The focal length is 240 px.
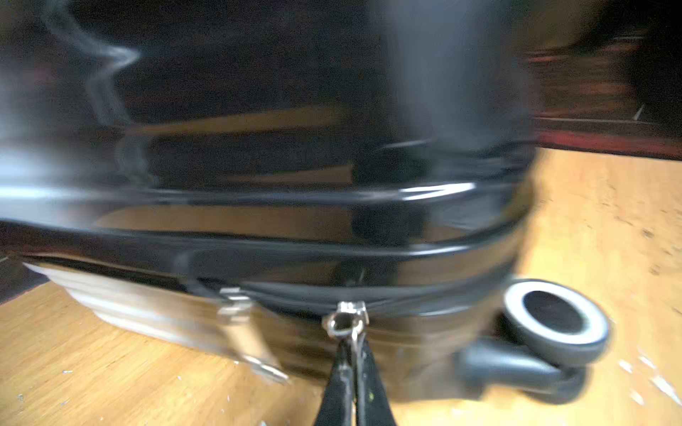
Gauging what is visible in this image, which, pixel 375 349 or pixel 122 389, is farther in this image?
pixel 122 389

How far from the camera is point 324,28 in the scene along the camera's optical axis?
0.06 m

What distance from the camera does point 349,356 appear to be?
0.268 feet

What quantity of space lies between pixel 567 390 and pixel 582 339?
0.04 meters

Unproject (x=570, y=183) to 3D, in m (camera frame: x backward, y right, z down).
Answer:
(-0.327, 0.313, -0.038)

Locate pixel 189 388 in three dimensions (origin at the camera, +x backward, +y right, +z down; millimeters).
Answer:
(-182, -118, 126)

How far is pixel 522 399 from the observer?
0.486 ft

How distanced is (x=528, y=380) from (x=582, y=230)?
0.680 ft

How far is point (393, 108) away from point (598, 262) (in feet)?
0.93

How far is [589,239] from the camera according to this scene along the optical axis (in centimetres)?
24.4

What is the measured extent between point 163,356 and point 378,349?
207mm

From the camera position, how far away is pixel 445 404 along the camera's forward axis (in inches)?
5.90

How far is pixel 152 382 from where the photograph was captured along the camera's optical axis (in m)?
0.19

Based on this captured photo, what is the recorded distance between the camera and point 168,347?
210 millimetres

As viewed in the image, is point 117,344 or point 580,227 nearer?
point 117,344

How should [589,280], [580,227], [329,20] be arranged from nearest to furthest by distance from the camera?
[329,20]
[589,280]
[580,227]

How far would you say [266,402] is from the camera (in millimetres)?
167
